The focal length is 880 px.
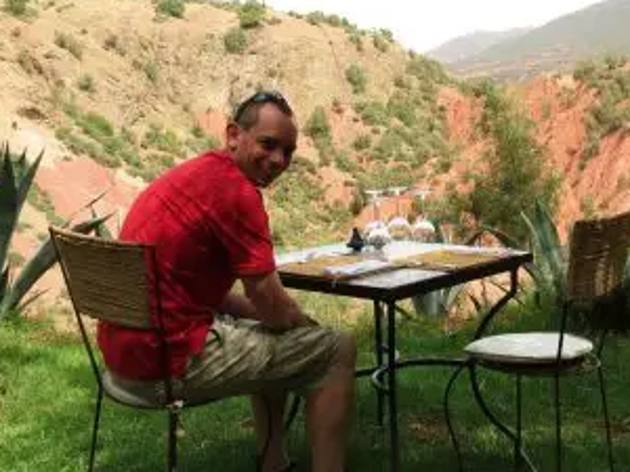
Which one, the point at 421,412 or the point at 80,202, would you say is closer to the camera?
the point at 421,412

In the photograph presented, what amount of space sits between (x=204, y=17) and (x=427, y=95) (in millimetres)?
9691

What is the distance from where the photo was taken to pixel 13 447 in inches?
142

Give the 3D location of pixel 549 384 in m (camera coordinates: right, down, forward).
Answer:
(1.11, 0.70, 4.09)

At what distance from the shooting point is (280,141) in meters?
2.53

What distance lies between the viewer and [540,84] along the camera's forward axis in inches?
1324

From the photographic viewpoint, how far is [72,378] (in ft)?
14.8

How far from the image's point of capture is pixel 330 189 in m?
30.8

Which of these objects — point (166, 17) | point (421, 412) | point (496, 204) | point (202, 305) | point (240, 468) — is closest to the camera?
point (202, 305)

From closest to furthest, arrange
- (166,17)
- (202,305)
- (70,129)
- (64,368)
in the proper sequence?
(202,305), (64,368), (70,129), (166,17)

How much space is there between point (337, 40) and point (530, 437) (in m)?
34.7

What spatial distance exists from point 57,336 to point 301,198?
24.6m

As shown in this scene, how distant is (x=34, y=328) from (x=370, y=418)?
2695mm

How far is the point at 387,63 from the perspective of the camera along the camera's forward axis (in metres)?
37.8

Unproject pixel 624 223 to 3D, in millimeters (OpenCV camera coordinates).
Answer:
(978, -39, 2696)

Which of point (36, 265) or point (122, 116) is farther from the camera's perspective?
point (122, 116)

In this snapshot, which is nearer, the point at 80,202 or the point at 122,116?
the point at 80,202

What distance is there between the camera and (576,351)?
2688 millimetres

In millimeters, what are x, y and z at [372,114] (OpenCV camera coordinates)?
(2319, -4808, 34507)

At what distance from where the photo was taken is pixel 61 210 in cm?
2159

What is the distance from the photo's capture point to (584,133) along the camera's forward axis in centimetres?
2974

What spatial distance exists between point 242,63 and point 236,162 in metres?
32.6

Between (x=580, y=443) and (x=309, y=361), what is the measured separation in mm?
1350
